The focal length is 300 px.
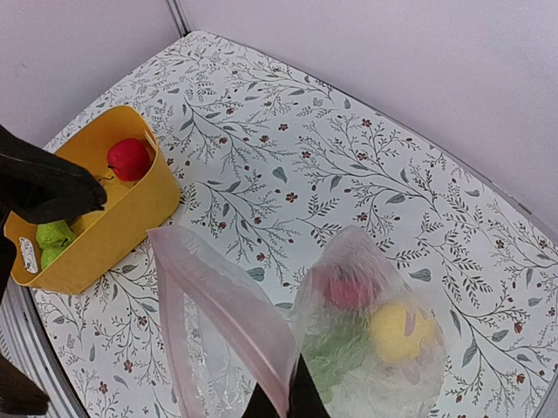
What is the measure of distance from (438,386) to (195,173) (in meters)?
0.48

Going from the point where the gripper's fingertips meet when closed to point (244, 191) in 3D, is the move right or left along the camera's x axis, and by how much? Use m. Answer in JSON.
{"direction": "left", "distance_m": 0.056}

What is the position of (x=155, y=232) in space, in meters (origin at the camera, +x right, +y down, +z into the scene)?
(-0.189, 0.038, 0.423)

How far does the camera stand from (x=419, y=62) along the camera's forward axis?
1.243 ft

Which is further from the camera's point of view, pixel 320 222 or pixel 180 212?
pixel 180 212

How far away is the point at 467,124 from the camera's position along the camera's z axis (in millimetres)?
391

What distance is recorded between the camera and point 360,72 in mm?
484

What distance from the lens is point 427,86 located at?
0.40 metres

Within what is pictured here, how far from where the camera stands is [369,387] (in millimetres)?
271

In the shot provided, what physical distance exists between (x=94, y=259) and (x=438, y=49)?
576mm

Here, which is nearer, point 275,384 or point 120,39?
point 275,384

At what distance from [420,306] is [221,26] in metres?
0.76

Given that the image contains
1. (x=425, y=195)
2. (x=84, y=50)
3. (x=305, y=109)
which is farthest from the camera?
(x=84, y=50)

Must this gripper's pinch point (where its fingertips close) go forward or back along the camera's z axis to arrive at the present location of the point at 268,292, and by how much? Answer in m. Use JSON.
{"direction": "forward", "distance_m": 0.285}

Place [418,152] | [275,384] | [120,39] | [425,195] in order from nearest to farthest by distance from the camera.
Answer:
[275,384]
[425,195]
[418,152]
[120,39]

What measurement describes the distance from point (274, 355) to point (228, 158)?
435 millimetres

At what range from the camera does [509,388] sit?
26.2 centimetres

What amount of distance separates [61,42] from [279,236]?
2.382 feet

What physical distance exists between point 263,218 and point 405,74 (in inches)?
12.67

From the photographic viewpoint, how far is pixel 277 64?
59.8 cm

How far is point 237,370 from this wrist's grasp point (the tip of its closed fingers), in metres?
0.24

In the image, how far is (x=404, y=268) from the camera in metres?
0.37

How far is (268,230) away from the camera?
0.42 m

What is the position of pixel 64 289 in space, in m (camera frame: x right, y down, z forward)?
(-0.331, 0.127, 0.363)

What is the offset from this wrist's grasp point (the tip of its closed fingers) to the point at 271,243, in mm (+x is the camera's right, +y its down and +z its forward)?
(-13, -2, 317)

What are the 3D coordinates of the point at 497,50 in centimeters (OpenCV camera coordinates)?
(27.4, -19.8, 26.9)

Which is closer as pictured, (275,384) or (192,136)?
(275,384)
